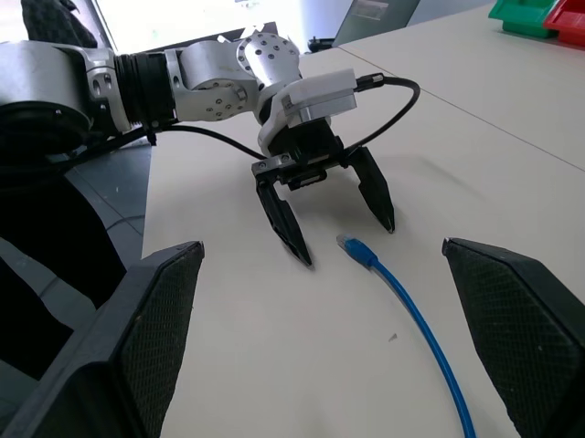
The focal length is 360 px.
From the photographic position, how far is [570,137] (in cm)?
35.9

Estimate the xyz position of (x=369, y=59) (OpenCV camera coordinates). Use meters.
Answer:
(0.144, -0.294, 0.645)

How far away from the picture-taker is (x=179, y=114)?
317 mm

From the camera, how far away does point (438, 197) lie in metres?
0.319

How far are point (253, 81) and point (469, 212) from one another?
21.4 centimetres

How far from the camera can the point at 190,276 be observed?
3.65 inches

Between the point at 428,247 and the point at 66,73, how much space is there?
305 millimetres

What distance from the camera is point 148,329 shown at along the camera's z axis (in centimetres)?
6.6

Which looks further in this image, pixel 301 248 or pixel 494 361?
pixel 301 248

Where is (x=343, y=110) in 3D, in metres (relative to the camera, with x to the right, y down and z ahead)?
(0.037, -0.077, 0.247)

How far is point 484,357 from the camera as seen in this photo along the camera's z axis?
0.271 feet

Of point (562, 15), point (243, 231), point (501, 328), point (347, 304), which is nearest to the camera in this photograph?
point (501, 328)

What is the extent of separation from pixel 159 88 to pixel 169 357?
277mm

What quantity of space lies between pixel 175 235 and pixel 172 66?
14.9 centimetres

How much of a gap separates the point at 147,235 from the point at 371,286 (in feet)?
0.696

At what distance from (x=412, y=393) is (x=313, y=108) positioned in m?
0.184

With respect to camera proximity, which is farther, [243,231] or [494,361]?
[243,231]

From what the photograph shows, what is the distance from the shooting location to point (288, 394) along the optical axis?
20.7cm

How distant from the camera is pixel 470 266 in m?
0.091

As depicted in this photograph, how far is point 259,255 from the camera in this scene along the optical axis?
29.6cm

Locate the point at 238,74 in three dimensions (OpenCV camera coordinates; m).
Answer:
(-0.044, -0.127, 0.307)

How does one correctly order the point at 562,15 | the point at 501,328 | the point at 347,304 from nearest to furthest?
the point at 501,328 < the point at 347,304 < the point at 562,15

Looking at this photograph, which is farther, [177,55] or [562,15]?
[562,15]
